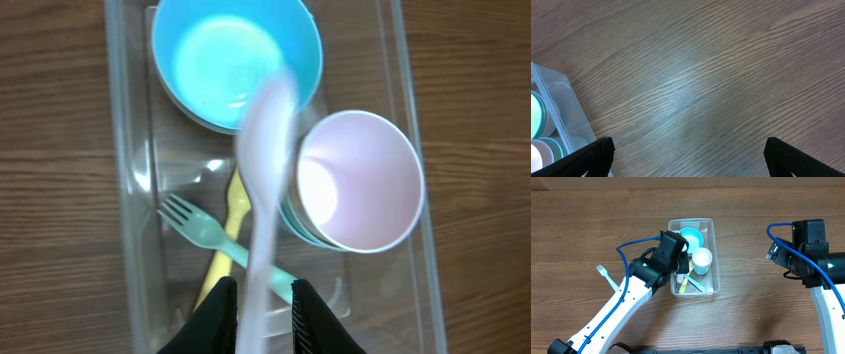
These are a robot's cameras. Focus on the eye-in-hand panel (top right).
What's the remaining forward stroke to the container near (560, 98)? Approximately 19.9 cm
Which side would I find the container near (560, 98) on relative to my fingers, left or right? Left
